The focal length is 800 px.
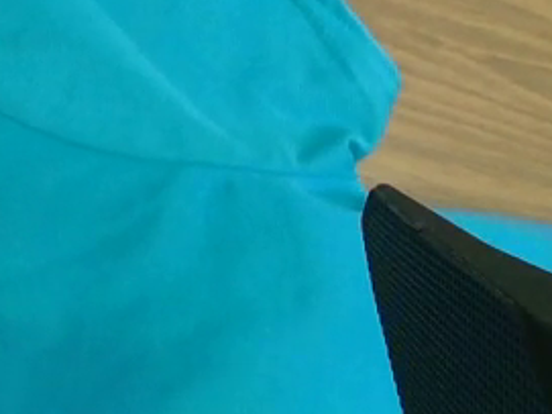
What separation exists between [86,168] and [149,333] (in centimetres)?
6.1

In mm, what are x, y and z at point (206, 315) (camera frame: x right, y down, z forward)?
(-25, 38, 290)

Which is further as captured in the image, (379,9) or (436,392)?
(379,9)

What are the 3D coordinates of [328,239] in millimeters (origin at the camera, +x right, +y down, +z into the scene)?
(19, 12, 317)

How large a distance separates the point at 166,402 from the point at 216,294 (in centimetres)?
4.1

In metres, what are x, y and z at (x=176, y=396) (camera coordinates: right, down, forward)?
(-0.035, 0.065, 0.286)

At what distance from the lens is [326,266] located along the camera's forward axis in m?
0.317

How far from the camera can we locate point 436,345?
118mm

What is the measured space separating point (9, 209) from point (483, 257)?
0.591ft

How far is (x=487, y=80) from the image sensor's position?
360 millimetres

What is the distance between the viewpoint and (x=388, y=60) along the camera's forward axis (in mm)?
328

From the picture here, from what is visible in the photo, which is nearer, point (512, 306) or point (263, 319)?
point (512, 306)

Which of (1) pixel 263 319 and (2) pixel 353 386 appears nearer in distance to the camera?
(1) pixel 263 319

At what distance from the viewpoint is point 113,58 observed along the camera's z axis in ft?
0.876

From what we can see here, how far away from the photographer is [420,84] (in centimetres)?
34.0

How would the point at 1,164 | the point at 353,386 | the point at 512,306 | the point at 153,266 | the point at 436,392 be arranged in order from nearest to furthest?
the point at 512,306
the point at 436,392
the point at 1,164
the point at 153,266
the point at 353,386

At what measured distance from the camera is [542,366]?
0.086 m

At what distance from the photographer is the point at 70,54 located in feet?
0.850

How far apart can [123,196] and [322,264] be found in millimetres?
86

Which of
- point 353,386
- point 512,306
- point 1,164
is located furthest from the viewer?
point 353,386

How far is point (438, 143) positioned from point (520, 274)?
0.246 m

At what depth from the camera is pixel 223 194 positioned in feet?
0.955

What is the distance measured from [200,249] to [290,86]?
7.1cm
